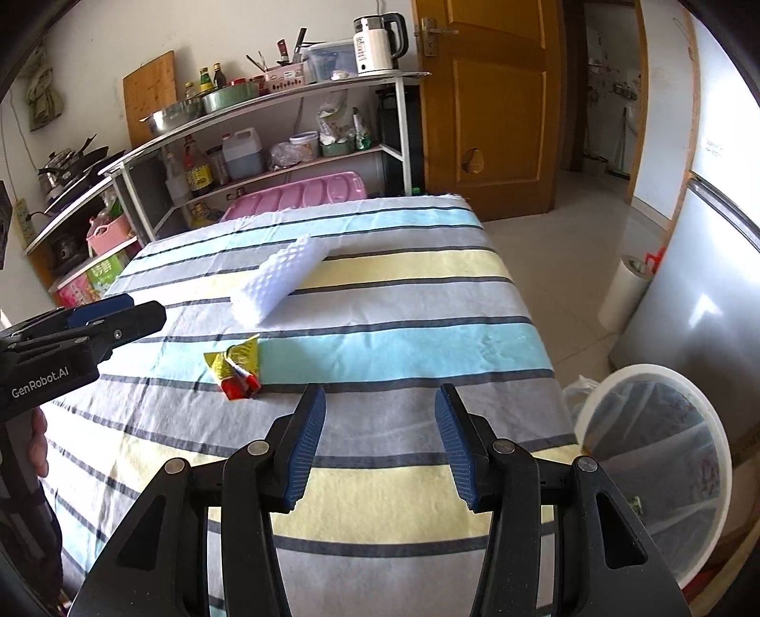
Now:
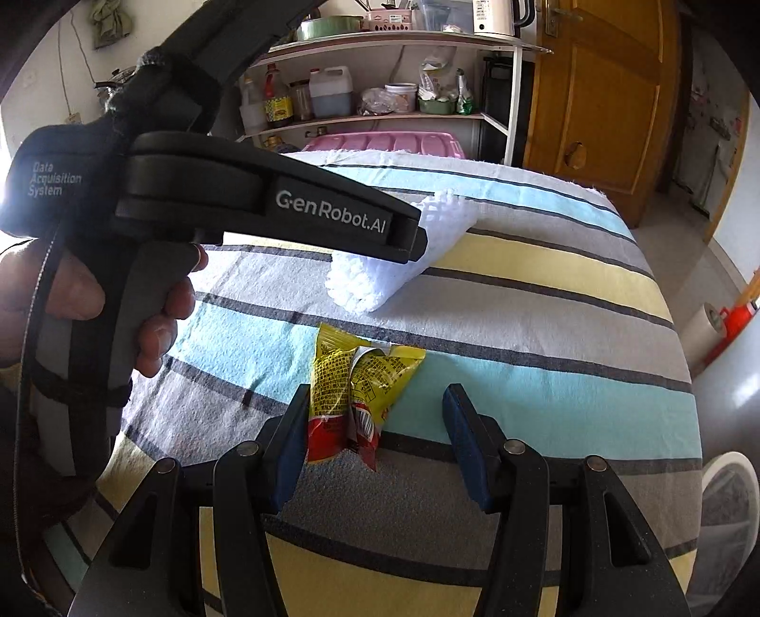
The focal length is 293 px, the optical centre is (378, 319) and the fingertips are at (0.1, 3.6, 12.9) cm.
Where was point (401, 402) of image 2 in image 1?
[263, 366]
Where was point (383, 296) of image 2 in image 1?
[264, 313]
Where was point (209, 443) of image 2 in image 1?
[177, 417]
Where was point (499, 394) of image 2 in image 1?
[335, 352]
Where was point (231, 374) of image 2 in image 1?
[186, 376]
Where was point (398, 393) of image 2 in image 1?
[256, 362]
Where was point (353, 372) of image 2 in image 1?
[227, 357]
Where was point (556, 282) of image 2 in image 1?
[387, 276]
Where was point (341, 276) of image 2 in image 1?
[239, 307]
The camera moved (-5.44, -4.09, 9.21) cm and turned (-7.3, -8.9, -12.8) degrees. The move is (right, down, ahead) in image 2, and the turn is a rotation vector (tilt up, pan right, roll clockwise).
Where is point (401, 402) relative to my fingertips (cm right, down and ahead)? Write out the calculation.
Same point in image 1: (263, 366)
Lens distortion: small
Corrected for the turn = (263, 366) rotated by (7.3, 8.9, 12.8) degrees = (310, 307)
Parallax in y = 307 - 402 = -95 px
Pixels from centre = 307 - 319 = -12 px
Depth = (focal length · move down - pixels from centre · move ahead) / parallax = (293 · (-4.09) - (-12) · 9.21) / (-95) = (-1198.37 - (-110.52)) / (-95) = -1087.85 / (-95) = 11.5 cm
Right of the camera = (x - centre x) · depth / focal length = (401 - 378) · 11.5 / 293 = 0.9 cm
Down from the camera = (y - centre y) · depth / focal length = (402 - 319) · 11.5 / 293 = 3.3 cm
Offset = (right, down, depth) - fingertips = (0.9, 3.3, 11.5) - (0.1, 3.6, 12.9) = (0.8, -0.3, -1.4) cm
Between the fingers? yes
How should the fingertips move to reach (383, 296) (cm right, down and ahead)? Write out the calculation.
Same point in image 1: (264, 313)
Lens distortion: too large to triangulate
Depth by eye ≈ 14.2 cm
Right of the camera = (x - centre x) · depth / focal length = (383 - 378) · 14.2 / 293 = 0.2 cm
Down from the camera = (y - centre y) · depth / focal length = (296 - 319) · 14.2 / 293 = -1.1 cm
Offset = (right, down, depth) - fingertips = (0.2, -1.1, 14.2) - (0.1, 3.6, 12.9) = (0.1, -4.7, 1.3) cm
Between the fingers? no
